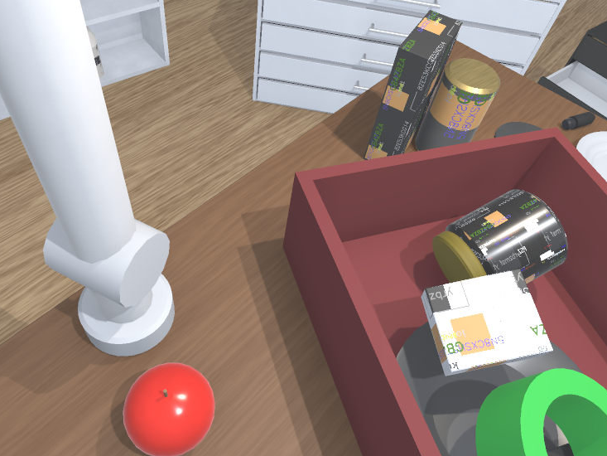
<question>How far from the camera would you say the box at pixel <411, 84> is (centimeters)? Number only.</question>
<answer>52.9</answer>
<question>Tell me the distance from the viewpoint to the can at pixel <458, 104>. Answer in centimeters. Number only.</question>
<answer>57.0</answer>
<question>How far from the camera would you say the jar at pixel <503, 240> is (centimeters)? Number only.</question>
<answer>45.9</answer>
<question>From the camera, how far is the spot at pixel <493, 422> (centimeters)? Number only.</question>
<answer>36.5</answer>
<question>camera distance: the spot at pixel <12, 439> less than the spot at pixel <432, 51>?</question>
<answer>yes</answer>
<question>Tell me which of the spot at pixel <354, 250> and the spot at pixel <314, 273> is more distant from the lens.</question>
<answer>spot at pixel <354, 250></answer>
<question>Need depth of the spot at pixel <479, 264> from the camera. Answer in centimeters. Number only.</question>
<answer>45.9</answer>
